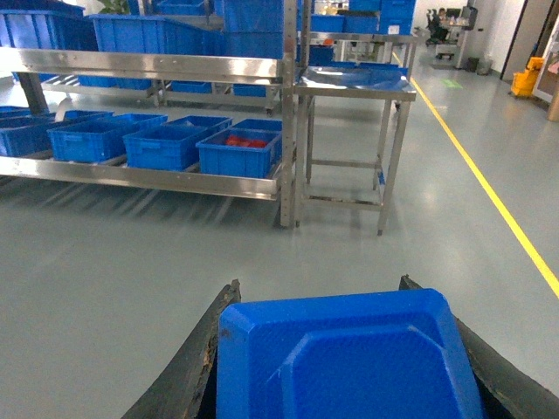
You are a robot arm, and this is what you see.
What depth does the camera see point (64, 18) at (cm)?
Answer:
About 154.9 cm
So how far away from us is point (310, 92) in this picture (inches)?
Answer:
About 63.6 in
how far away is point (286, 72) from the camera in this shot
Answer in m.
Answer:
About 1.553 m
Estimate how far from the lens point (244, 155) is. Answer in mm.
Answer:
About 1698 mm
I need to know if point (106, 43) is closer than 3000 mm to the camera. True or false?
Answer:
True
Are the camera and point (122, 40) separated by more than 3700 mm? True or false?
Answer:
False
